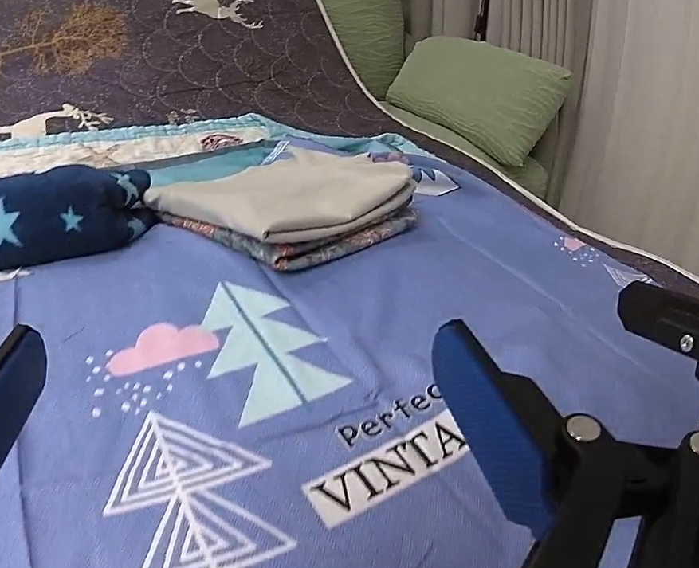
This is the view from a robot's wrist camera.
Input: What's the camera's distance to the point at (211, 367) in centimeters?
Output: 35.2 cm
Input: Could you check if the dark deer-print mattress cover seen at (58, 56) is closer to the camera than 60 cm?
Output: no
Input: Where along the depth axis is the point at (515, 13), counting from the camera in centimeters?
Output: 121.8 cm
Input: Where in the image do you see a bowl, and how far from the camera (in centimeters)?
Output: There isn't a bowl in this view.
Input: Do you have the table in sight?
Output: no
